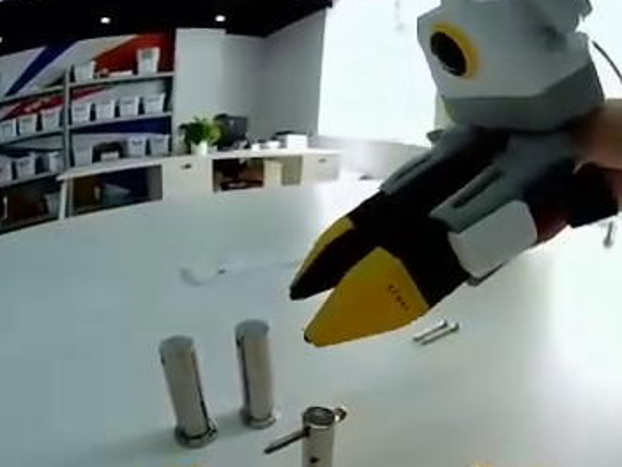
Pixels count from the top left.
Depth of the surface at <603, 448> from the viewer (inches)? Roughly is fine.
7
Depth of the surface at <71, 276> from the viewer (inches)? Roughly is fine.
17
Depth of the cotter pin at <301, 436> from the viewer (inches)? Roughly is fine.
5
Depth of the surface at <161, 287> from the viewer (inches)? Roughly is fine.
16
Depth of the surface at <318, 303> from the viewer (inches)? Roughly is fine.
15
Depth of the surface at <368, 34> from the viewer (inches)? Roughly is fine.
147
